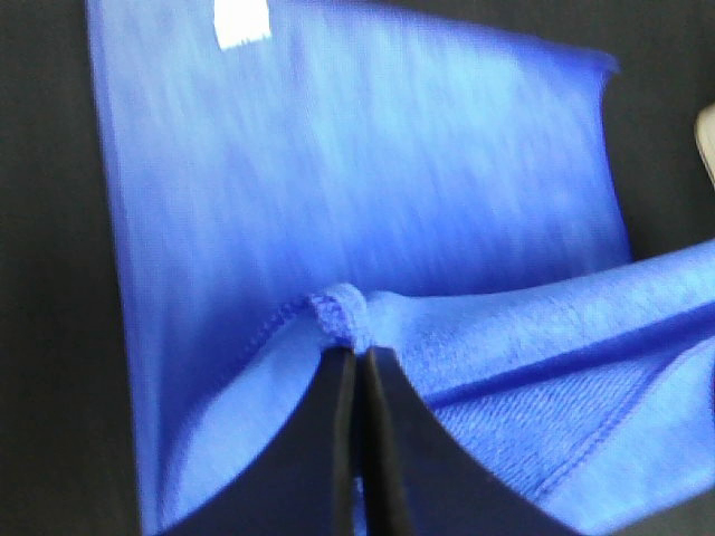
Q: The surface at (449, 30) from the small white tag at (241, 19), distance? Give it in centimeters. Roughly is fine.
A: 14 centimeters
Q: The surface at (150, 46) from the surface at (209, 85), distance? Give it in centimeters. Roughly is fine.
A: 3 centimeters
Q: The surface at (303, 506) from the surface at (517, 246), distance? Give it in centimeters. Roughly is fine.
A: 29 centimeters
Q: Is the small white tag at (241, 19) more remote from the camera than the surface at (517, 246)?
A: no
